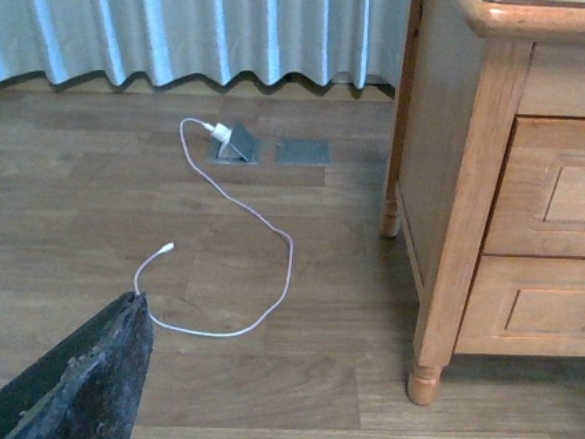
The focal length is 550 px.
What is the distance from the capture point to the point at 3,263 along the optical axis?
947 mm

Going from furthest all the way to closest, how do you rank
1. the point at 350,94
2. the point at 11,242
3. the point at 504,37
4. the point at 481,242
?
the point at 350,94, the point at 11,242, the point at 481,242, the point at 504,37

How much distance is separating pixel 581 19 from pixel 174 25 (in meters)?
1.255

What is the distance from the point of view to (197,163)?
1228 mm

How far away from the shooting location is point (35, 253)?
38.22 inches

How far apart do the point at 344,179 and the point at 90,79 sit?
0.848 m

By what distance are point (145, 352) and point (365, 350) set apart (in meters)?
0.717

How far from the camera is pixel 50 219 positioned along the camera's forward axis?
41.29 inches

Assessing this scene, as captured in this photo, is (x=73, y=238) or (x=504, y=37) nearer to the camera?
(x=504, y=37)

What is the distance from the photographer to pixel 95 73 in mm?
1556

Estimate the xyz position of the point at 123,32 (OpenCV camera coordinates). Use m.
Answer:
(-0.448, -0.497, 1.457)

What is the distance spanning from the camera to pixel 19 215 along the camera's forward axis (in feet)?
3.478

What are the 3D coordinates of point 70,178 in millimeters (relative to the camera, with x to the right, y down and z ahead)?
(-465, -87, 1168)

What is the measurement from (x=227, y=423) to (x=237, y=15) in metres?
1.098

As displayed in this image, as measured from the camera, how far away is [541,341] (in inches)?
24.21

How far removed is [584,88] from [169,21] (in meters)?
1.241

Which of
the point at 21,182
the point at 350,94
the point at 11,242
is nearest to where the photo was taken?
the point at 11,242

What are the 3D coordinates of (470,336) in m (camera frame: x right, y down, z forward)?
(0.201, 0.132, 0.616)

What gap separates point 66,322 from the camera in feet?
2.753

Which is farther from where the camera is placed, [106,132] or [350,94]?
[350,94]

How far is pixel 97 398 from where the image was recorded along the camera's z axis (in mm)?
84

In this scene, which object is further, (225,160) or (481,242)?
(225,160)

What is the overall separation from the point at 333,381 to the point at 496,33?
0.506 meters
